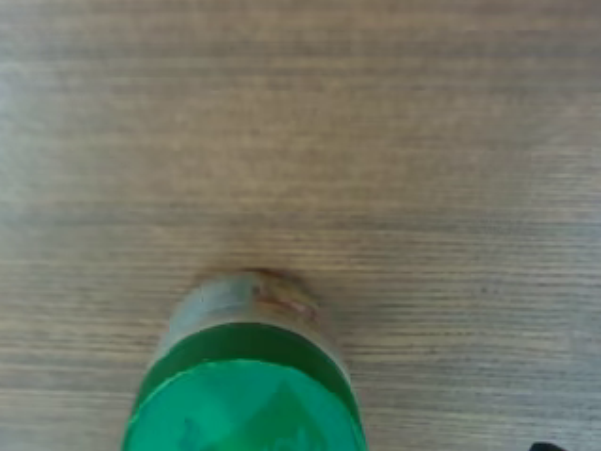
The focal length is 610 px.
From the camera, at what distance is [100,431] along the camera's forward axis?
0.792 ft

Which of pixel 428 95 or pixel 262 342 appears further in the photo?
pixel 428 95

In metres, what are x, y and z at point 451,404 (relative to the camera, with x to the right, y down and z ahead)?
(0.059, 0.071, 0.248)

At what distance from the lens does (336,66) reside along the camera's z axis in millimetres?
221

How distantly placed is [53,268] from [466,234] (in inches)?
6.19

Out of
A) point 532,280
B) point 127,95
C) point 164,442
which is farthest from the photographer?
point 532,280

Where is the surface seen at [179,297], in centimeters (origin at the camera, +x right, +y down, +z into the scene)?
(-4.7, 2.8, 23.3)

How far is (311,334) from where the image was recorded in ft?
0.586

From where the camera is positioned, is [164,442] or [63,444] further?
[63,444]

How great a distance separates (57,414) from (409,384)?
0.143 m

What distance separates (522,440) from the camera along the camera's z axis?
25.3 cm

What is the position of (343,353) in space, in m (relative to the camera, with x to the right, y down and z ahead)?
(0.016, 0.050, 0.241)

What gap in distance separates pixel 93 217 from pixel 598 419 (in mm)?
212

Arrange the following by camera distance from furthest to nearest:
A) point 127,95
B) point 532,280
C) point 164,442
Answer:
point 532,280, point 127,95, point 164,442

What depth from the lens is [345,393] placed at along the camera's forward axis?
0.529 ft

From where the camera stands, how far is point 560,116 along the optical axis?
0.230 metres

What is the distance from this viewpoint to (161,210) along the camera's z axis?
8.92 inches

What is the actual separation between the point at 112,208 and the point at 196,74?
0.059 m

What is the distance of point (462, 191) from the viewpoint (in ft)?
0.763

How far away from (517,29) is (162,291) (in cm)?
15.8

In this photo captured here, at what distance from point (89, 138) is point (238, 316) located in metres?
0.095

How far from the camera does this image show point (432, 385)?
0.807 ft

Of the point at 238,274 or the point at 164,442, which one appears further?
the point at 238,274
